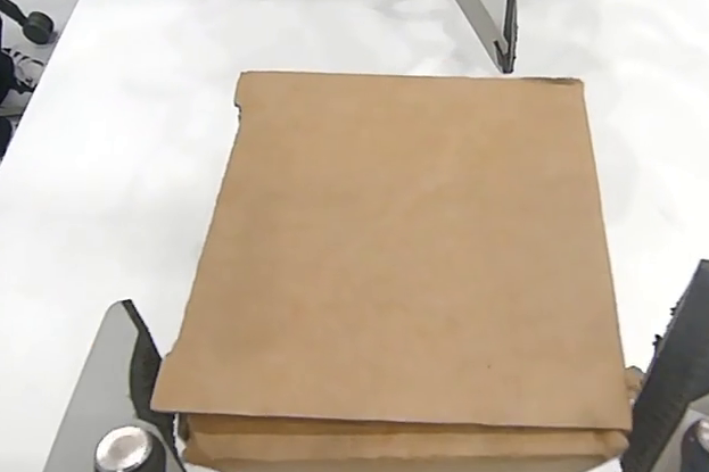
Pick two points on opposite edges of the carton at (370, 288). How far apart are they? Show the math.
Physical size ≈ 7.7 cm
Opposite edges: (193, 284), (615, 294)
Size in pixels = sqrt((615 - 193)^2 + (294 - 284)^2) = 422 px
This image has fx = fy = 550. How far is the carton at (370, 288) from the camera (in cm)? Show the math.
Depth = focal length * physical size / size in pixels = 550 * 7.7 / 422 = 10.0 cm
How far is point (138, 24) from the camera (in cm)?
26.3
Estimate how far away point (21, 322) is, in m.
0.194
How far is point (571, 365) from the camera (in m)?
0.092
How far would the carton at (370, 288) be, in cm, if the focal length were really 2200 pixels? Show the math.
Depth = focal length * physical size / size in pixels = 2200 * 7.7 / 422 = 40.1 cm
